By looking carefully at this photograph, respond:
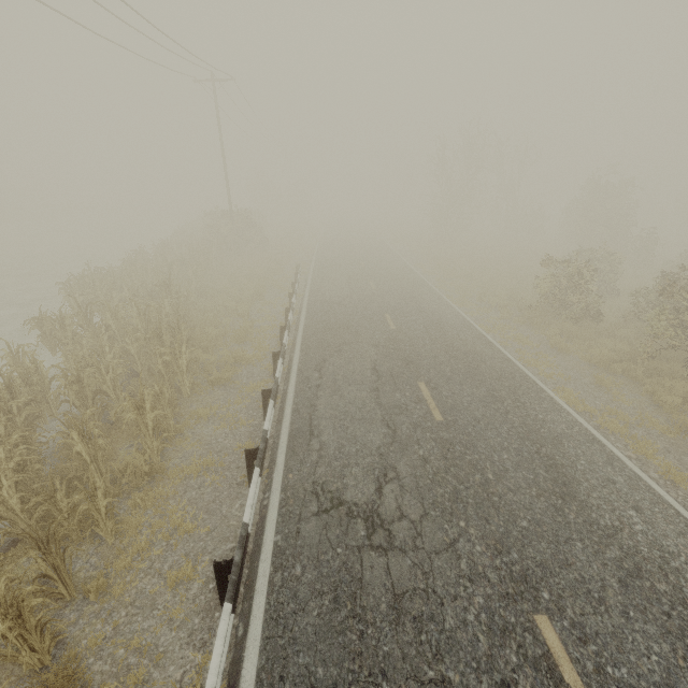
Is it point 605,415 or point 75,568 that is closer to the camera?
point 75,568

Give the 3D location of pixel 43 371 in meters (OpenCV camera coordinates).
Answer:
(-7.10, 0.65, 8.13)

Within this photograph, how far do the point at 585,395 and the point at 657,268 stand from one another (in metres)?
25.7

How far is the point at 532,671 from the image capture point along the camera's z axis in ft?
12.8

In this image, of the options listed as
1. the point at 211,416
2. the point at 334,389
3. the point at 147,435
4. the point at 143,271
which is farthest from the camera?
the point at 143,271

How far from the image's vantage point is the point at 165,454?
7320mm

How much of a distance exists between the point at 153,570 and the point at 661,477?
9.56 meters

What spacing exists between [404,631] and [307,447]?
368 cm

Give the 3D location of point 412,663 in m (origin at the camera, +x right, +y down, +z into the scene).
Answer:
(0.79, 3.70, 3.97)

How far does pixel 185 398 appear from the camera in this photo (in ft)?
30.4

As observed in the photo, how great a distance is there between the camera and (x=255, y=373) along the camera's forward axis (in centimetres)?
1056

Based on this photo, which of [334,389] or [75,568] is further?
[334,389]

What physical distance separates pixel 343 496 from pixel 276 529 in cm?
125

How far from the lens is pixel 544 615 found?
443 cm

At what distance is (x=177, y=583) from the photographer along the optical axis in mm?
4957

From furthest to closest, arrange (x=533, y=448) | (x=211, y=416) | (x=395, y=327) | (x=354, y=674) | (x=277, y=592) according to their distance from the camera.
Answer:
1. (x=395, y=327)
2. (x=211, y=416)
3. (x=533, y=448)
4. (x=277, y=592)
5. (x=354, y=674)

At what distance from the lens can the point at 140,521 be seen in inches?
227

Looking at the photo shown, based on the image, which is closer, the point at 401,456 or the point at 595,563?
the point at 595,563

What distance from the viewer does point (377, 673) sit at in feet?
12.8

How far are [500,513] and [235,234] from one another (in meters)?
26.2

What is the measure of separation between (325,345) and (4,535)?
28.4 feet

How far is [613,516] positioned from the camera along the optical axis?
19.3 ft
